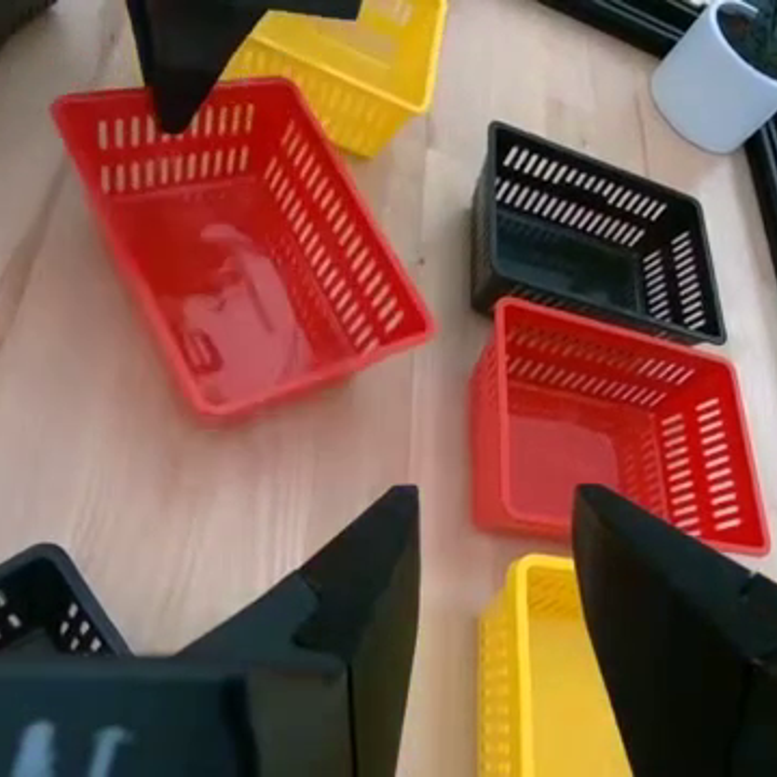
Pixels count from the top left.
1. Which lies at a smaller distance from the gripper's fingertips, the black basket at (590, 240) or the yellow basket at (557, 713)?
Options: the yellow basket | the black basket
the yellow basket
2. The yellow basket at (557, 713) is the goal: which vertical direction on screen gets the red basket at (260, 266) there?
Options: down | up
down
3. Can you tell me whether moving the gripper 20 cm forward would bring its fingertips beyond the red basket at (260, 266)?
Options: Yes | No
No
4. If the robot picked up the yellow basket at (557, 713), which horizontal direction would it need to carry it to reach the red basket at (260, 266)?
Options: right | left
left
